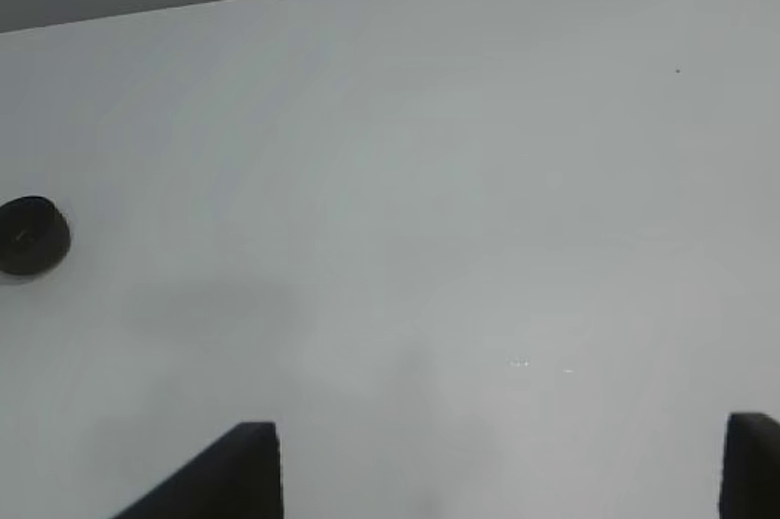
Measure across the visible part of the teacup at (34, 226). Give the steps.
Real size ~ 5.0 cm
Opposite edges: (34, 195), (34, 277)
Apparent size = 277 - 195 = 82 px
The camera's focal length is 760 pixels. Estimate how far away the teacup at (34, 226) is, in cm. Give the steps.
Distance = focal length * real size / apparent size = 760 * 5.0 / 82 = 46.3 cm
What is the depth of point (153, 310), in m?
0.423
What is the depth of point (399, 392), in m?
0.384
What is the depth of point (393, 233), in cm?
44.3
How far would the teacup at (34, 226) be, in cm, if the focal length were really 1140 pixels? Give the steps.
Distance = focal length * real size / apparent size = 1140 * 5.0 / 82 = 69.5 cm
